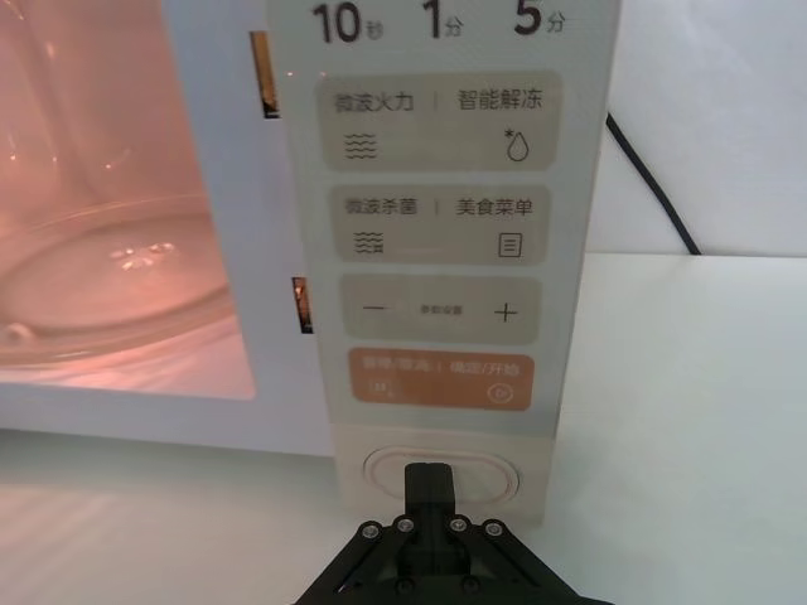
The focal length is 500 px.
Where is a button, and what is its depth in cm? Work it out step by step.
Pixel: (385, 308)
Endpoints: (343, 307), (539, 312)
Size in the image = sqrt((539 - 343)**2 + (312 - 307)**2) = 196 px
Physical size ~ 5.8 cm
Distance = focal length * physical size / size in the image = 500 * 5.8 / 196 = 14.8 cm
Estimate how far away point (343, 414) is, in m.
0.17
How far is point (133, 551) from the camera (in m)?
0.21
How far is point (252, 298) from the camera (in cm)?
15.6
